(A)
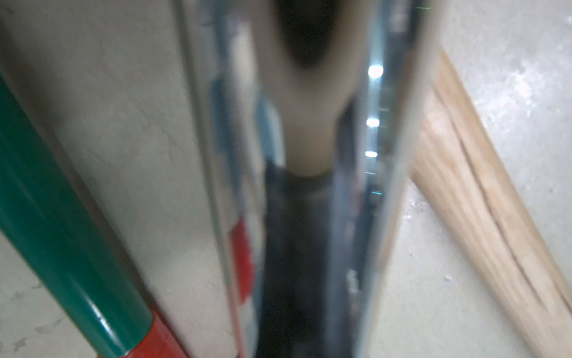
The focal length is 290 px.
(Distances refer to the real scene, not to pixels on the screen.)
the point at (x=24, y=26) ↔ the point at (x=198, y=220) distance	8.3 cm
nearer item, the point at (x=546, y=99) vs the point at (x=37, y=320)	the point at (x=546, y=99)
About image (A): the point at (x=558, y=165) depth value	9.7 cm
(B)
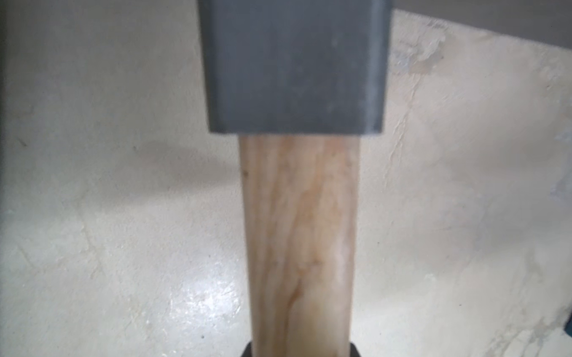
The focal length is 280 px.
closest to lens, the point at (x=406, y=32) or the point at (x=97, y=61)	the point at (x=97, y=61)
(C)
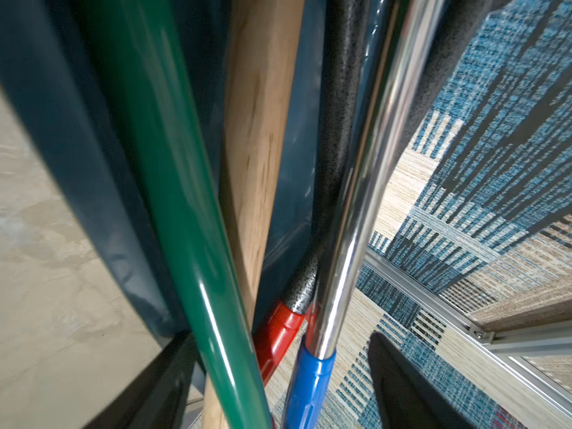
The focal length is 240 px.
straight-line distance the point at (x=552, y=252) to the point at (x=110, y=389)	53.1 cm
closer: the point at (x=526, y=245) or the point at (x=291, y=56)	the point at (x=291, y=56)
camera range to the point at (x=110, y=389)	20.6 cm
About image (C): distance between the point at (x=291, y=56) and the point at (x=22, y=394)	23.2 cm
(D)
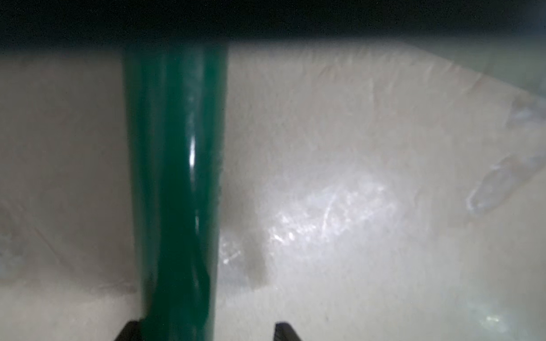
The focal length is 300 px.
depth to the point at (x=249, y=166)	9.3 cm
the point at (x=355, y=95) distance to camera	9.3 cm
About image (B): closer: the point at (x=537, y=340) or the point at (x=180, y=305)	the point at (x=180, y=305)
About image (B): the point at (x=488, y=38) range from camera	17.0 cm
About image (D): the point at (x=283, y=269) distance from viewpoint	11.1 cm
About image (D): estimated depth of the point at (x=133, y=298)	10.1 cm
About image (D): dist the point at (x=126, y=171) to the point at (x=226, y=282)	5.2 cm
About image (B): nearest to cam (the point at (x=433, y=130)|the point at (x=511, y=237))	the point at (x=433, y=130)
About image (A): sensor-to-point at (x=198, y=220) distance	12.2 cm
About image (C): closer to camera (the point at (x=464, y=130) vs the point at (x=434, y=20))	the point at (x=434, y=20)
